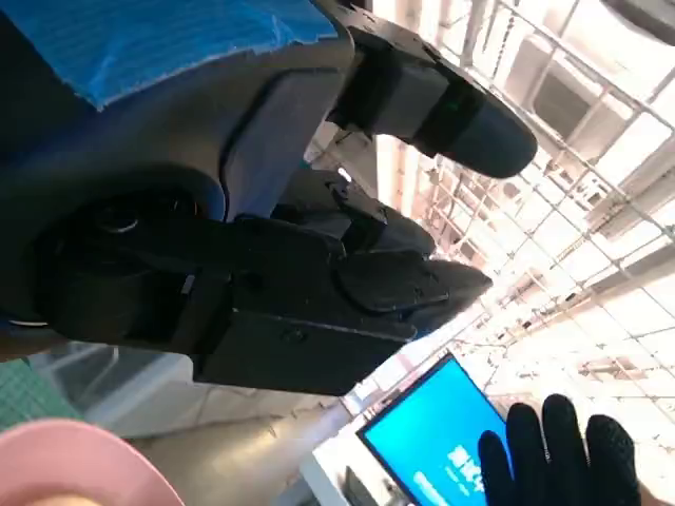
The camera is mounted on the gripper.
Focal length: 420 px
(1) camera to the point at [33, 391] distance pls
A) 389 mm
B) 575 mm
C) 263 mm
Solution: A) 389 mm
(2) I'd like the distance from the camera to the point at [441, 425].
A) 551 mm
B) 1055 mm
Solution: B) 1055 mm
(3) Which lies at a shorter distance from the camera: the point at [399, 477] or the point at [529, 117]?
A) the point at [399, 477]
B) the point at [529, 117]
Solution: A) the point at [399, 477]
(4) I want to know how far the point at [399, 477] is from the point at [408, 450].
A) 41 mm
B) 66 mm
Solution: B) 66 mm
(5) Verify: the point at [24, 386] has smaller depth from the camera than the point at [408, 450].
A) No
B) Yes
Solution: B) Yes
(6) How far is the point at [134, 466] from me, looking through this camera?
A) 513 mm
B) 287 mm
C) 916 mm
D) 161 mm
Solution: B) 287 mm
